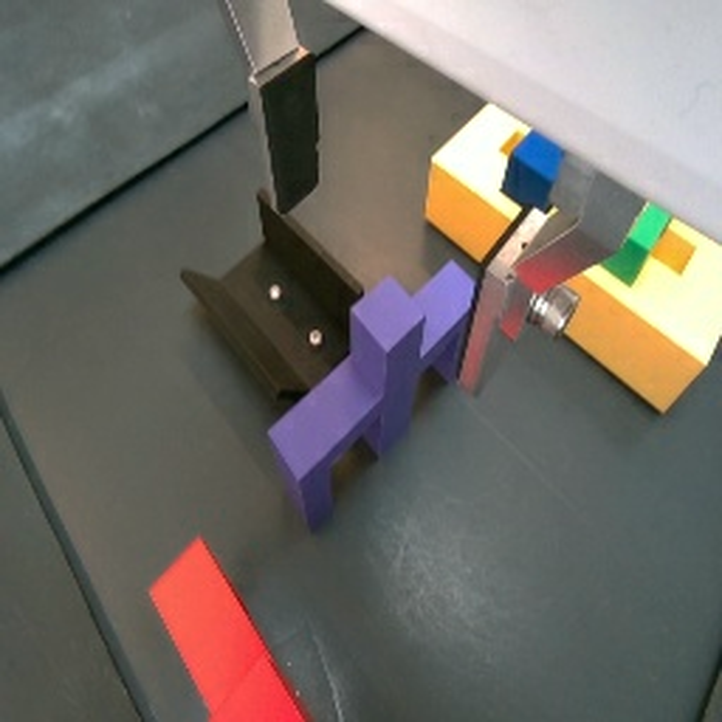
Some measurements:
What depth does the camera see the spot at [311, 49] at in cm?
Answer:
52.8
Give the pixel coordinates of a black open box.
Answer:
[272, 308]
